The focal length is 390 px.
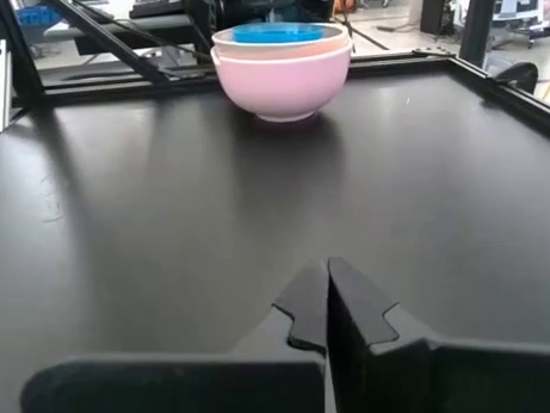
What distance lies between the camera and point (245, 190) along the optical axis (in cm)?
37.2

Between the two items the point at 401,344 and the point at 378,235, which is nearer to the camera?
the point at 401,344

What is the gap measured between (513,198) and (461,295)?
5.52 inches

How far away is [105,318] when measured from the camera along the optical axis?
0.247 meters

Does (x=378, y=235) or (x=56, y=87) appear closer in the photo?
(x=378, y=235)

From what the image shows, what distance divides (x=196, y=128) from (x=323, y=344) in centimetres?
47.9

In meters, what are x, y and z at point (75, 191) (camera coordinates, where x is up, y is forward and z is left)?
(0.015, 0.391, 0.200)

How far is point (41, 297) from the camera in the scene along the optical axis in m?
0.267

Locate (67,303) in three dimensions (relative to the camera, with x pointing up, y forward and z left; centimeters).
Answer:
(-6.5, 26.0, 13.9)

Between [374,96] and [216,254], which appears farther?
[374,96]

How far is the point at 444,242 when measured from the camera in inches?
11.21

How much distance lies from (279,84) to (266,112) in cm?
4.8

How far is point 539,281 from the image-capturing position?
24.6 cm

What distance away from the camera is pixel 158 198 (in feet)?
1.211

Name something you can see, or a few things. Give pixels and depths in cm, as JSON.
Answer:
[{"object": "blue bowl", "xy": [278, 34], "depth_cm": 52.3}, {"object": "salmon pink outer bowl", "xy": [282, 80], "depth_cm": 44.7}]

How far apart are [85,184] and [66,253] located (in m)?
0.116

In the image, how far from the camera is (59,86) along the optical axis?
636 millimetres

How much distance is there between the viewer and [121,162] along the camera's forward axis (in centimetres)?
43.7
